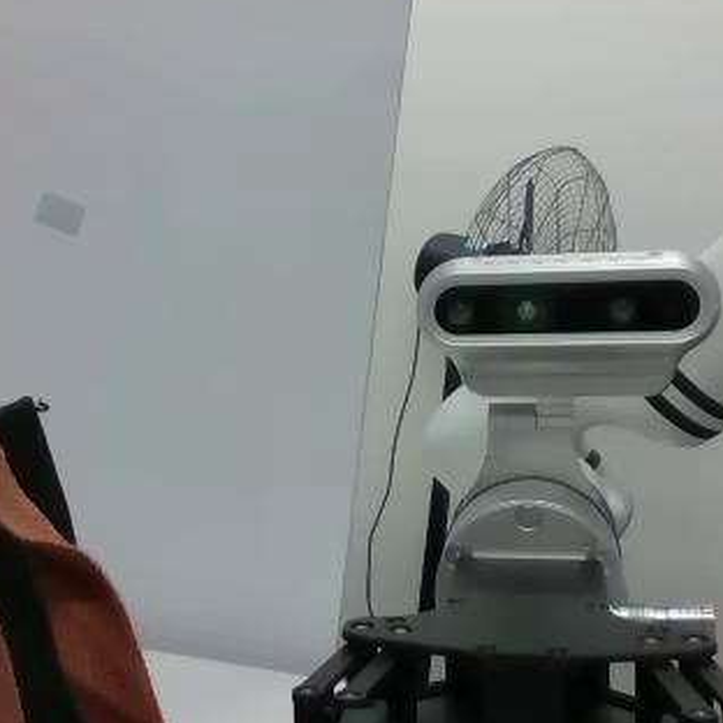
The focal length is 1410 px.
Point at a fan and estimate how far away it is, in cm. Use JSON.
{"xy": [538, 202], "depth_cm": 274.0}
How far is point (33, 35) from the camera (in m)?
0.91
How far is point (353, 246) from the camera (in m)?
0.87
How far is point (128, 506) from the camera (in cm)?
90.3
